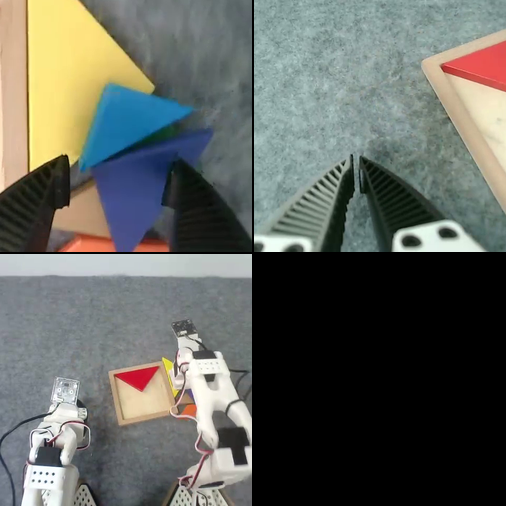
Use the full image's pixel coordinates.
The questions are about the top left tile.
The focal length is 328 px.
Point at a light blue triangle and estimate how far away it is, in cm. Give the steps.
Pixel: (128, 122)
Edge pixels: (107, 84), (137, 142)
Span in the image = sqrt((137 - 107)^2 + (142 - 84)^2) = 65 px
Actual span: about 2.6 cm
Distance = focal length * actual span / span in the image = 328 * 2.6 / 65 = 13.1 cm
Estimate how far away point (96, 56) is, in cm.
13.1
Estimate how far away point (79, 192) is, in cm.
14.8
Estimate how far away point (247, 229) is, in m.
0.157
